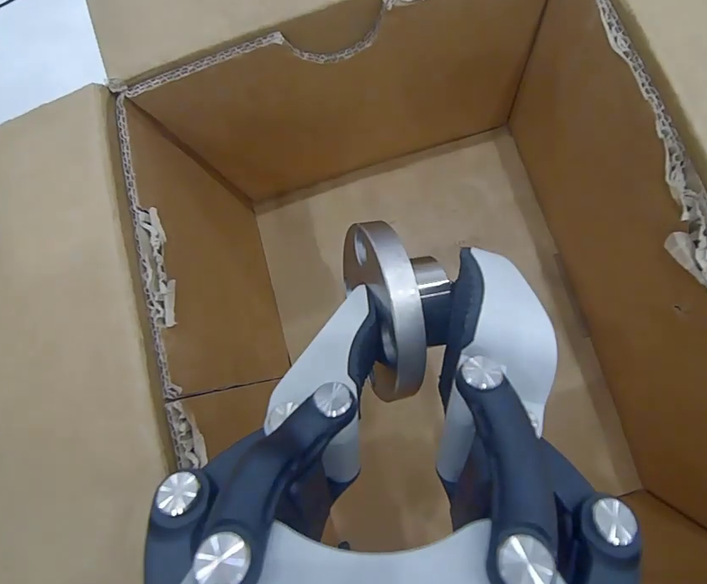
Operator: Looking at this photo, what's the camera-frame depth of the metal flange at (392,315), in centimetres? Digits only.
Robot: 11.0
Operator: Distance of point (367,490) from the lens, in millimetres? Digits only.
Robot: 295
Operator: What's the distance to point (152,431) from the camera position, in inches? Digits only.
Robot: 6.5
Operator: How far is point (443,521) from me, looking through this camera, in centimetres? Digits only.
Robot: 28.1
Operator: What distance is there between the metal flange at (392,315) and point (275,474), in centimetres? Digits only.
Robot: 5.1
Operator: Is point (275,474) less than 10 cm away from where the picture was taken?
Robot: yes
